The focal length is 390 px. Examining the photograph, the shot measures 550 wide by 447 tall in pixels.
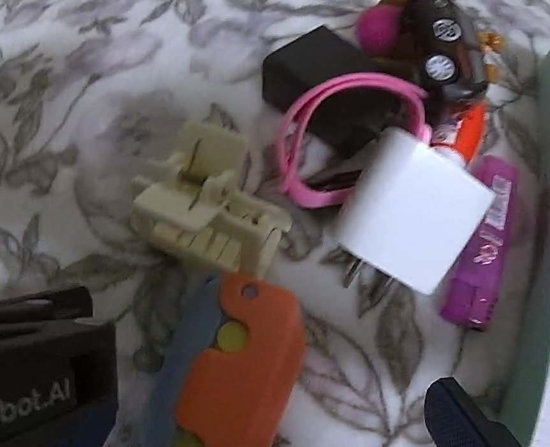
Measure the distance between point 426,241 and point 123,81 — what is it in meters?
0.176

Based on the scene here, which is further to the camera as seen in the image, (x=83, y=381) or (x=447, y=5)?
(x=447, y=5)

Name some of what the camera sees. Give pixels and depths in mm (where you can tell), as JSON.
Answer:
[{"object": "black box", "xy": [318, 72], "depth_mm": 155}, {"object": "white charger cube", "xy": [413, 219], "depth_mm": 119}, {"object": "pink band", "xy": [350, 136]}, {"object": "black toy car", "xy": [439, 34], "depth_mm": 130}, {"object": "purple tube", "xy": [484, 244], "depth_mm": 138}]

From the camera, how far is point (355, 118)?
5.95 inches

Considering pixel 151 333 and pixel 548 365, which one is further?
pixel 151 333

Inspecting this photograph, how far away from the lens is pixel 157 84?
195 mm

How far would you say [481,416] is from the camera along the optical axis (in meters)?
0.077

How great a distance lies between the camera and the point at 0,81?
0.212 m

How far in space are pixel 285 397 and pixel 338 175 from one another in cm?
8.8

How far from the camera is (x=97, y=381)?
7.2cm

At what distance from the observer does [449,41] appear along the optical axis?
0.129 metres

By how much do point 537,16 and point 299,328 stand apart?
31.7 cm

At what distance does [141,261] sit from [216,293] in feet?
0.144

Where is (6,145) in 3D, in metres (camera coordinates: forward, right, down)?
(0.183, -0.152, -0.049)

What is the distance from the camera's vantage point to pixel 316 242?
152mm

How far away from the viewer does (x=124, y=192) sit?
0.165 metres

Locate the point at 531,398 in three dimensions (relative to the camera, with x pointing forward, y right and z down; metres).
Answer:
(0.098, 0.084, 0.054)

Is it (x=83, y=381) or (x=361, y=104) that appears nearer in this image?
(x=83, y=381)
